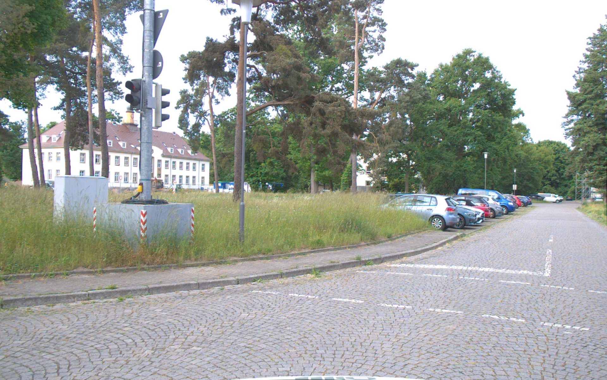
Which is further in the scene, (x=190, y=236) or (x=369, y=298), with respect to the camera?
(x=190, y=236)

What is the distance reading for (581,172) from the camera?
7808 centimetres

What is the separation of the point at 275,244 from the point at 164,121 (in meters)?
3.50

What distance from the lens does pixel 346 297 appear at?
7607 millimetres

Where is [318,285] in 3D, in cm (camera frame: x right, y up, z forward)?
(18, -160, 866)

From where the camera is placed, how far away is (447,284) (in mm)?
8822

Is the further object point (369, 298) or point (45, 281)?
point (45, 281)

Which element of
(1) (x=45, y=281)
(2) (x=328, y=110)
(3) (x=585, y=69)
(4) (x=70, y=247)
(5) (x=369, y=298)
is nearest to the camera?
(5) (x=369, y=298)

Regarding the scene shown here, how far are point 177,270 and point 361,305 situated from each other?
3.95 metres

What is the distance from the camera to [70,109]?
173 ft

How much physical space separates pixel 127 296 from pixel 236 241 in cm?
370

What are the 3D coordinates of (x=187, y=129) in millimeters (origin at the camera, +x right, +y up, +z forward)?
(-17407, 7891, 73601)

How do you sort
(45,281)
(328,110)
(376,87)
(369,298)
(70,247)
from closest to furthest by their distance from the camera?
1. (369,298)
2. (45,281)
3. (70,247)
4. (328,110)
5. (376,87)

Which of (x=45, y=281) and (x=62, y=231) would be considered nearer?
(x=45, y=281)

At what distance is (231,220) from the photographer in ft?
44.5

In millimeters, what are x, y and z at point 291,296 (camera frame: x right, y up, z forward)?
(-250, -1591, 7784)

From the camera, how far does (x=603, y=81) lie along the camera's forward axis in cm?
7556

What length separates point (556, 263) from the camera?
11578 mm

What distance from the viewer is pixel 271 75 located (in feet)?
74.2

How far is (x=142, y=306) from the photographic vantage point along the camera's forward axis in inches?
274

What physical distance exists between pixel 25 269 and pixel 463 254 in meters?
10.00

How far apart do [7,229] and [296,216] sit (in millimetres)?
6500

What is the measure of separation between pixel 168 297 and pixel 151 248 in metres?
2.09
